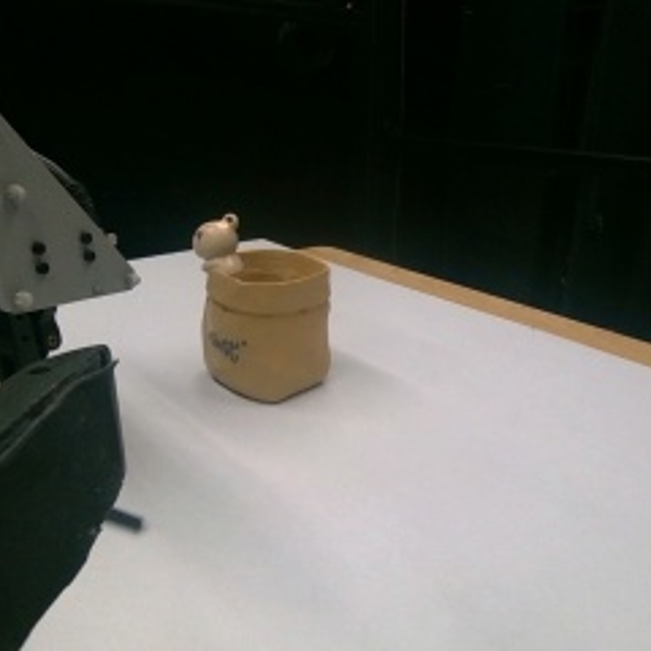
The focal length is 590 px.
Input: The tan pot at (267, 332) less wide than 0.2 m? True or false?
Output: True.
